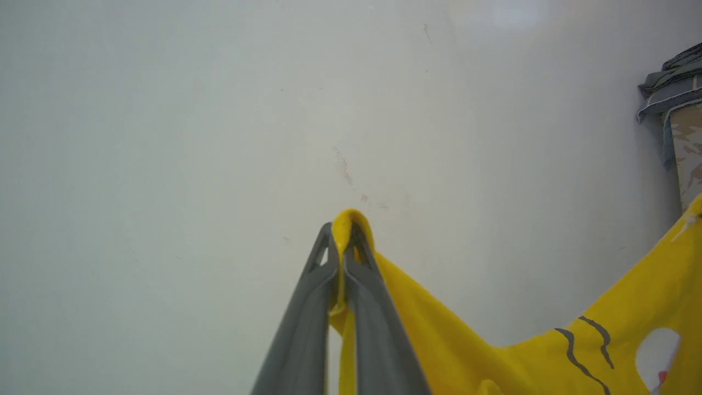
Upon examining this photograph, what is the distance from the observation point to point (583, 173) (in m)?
0.725

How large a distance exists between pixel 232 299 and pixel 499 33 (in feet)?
2.820

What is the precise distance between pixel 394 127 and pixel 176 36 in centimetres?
43.8

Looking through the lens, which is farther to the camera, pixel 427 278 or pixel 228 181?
pixel 427 278

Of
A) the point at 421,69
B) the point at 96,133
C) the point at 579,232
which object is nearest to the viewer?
the point at 96,133

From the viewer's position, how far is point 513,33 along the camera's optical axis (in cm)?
65.6

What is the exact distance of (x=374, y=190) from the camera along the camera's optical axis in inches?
22.05

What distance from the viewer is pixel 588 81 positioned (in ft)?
2.345

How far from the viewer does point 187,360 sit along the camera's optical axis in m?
0.473

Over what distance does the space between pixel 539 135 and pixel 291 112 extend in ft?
2.054

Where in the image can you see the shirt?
(439,340)

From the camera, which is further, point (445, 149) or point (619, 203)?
point (619, 203)

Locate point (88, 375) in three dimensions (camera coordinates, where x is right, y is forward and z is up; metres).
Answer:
(-0.449, 0.432, -0.287)

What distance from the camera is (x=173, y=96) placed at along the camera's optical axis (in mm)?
463

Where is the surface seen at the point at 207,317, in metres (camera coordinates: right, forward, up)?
(-0.259, 0.482, -0.198)

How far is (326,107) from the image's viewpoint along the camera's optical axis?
1.745ft

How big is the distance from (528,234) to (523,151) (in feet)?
0.692

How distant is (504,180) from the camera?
649mm
